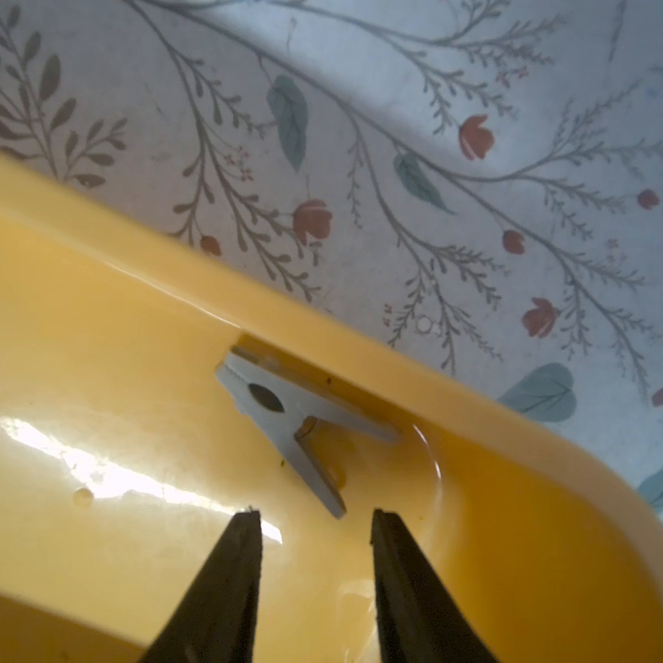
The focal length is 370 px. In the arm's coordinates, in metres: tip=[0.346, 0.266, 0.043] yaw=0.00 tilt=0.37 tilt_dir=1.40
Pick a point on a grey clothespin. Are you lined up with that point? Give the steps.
Grey clothespin: at (284, 406)
Going straight down, the gripper lands at: (313, 494)
Gap right in the image ≈ -0.009 m
Gap up in the image ≈ 0.027 m
Image right, in the arm's axes = (cos(yaw), sin(yaw)) = (cos(0.00), sin(0.00)) = (1.000, 0.000)
Image up, in the arm's axes = (-sin(yaw), cos(yaw)) = (0.000, 1.000)
Move = gap right × image right + gap up × image up = -0.009 × (1.000, 0.000) + 0.027 × (0.000, 1.000) = (-0.009, 0.027) m
Goal = tip + move = (0.346, 0.266) + (-0.009, 0.027) = (0.337, 0.293) m
Distance to move = √((-0.009)² + 0.027²) = 0.028 m
Lined up (within 0.02 m)? 0.028 ≥ 0.02, so no
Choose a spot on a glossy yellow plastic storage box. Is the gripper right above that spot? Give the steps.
Glossy yellow plastic storage box: at (30, 459)
Going straight down, the gripper lands at: (313, 494)
Gap right in the image ≈ -0.086 m
Gap up in the image ≈ 0.011 m
Image right, in the arm's axes = (cos(yaw), sin(yaw)) = (cos(0.00), sin(0.00)) = (1.000, 0.000)
Image up, in the arm's axes = (-sin(yaw), cos(yaw)) = (0.000, 1.000)
Move = gap right × image right + gap up × image up = -0.086 × (1.000, 0.000) + 0.011 × (0.000, 1.000) = (-0.086, 0.011) m
Goal = tip + move = (0.346, 0.266) + (-0.086, 0.011) = (0.260, 0.277) m
Distance to move = √((-0.086)² + 0.011²) = 0.087 m
Lined up (within 0.02 m)? 0.087 ≥ 0.02, so no
